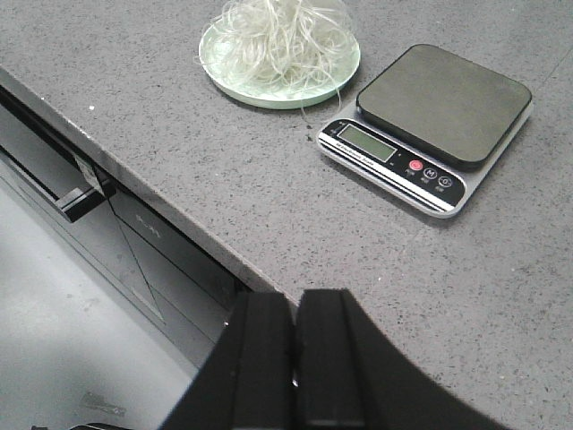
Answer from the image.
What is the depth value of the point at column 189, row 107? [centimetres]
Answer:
47.5
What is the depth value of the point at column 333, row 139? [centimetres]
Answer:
42.3
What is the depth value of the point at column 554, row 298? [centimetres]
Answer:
35.3
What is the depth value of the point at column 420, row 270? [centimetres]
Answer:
36.4
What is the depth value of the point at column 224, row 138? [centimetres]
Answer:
44.8
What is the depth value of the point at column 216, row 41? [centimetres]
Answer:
51.9
